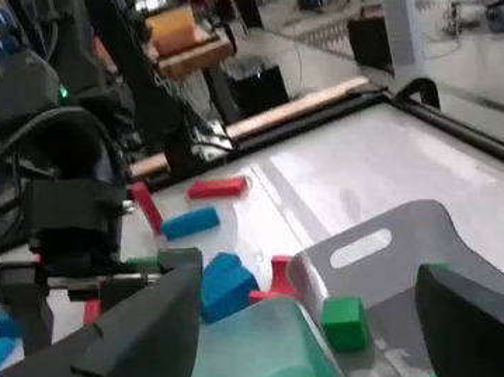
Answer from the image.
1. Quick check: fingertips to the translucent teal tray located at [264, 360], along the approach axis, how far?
Something like 0.201 m.
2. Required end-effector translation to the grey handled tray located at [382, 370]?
0.073 m to the right, 0.185 m down and 0.183 m forward.
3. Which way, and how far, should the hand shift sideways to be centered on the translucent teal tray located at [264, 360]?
Roughly 0.016 m to the left.
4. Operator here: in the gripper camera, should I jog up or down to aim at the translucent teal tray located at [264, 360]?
Down.
